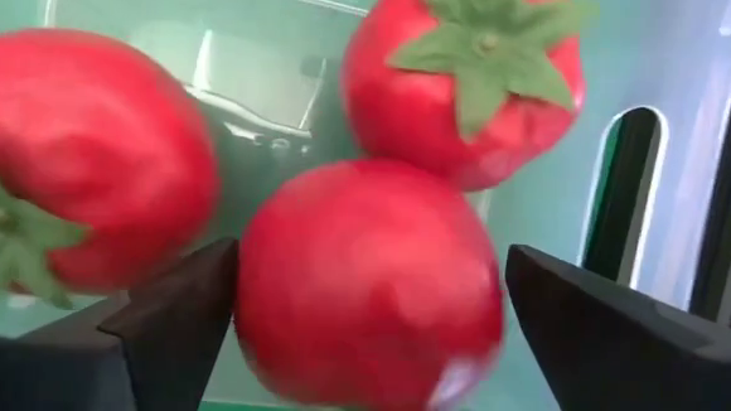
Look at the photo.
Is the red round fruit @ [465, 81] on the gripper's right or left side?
Right.
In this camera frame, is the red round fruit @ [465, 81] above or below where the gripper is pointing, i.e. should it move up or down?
Up.
